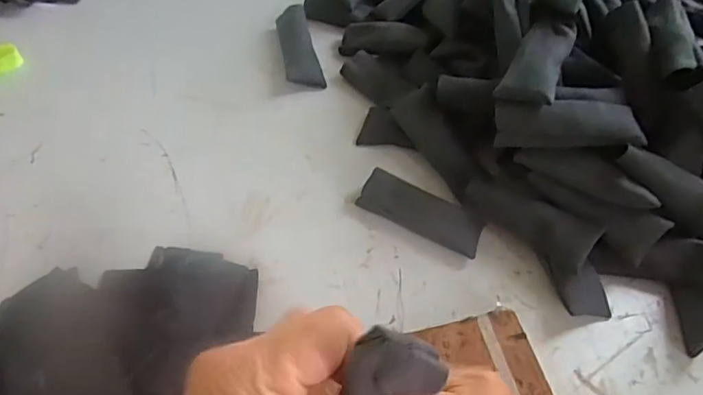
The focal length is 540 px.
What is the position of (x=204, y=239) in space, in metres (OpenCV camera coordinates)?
(-0.118, 0.034, 0.438)

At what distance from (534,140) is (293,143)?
8.42 inches

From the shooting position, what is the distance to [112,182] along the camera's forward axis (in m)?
0.470

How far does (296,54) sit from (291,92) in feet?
0.152

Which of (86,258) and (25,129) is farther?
(25,129)

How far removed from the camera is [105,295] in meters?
0.393

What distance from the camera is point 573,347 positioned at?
0.398 m

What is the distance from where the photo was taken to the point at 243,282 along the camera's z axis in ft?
1.336

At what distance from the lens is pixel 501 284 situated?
428 mm

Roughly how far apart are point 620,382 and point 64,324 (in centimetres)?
39.2

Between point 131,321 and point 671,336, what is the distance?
397 millimetres

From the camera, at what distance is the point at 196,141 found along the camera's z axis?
1.638 ft

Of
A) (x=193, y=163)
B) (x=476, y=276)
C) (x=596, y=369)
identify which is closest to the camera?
(x=596, y=369)

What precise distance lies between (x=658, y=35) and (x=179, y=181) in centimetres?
41.1

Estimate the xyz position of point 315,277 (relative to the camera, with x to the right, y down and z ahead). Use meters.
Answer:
(-0.028, 0.062, 0.422)

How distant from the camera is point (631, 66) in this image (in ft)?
1.447

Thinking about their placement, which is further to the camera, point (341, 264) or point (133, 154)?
point (133, 154)

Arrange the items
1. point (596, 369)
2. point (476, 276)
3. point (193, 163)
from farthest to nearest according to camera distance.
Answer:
point (193, 163), point (476, 276), point (596, 369)

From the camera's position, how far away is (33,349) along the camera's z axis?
361 mm

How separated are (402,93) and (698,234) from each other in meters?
0.275

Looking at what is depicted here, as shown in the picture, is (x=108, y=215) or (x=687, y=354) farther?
(x=108, y=215)

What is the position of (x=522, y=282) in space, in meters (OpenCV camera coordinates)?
(0.135, 0.067, 0.430)

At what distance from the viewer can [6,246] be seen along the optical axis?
42.7cm
